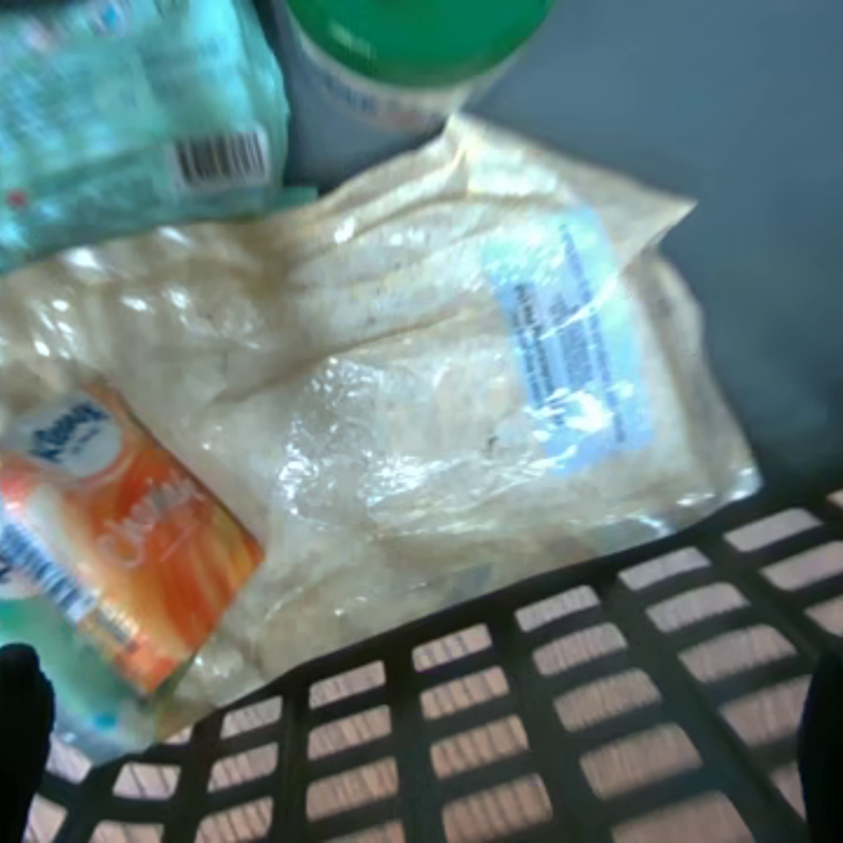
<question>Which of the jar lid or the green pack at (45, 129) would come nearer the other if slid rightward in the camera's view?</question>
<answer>the green pack</answer>
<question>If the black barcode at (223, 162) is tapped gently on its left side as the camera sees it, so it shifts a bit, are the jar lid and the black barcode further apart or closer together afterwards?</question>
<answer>closer together</answer>
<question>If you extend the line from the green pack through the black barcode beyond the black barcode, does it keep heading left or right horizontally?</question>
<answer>right</answer>
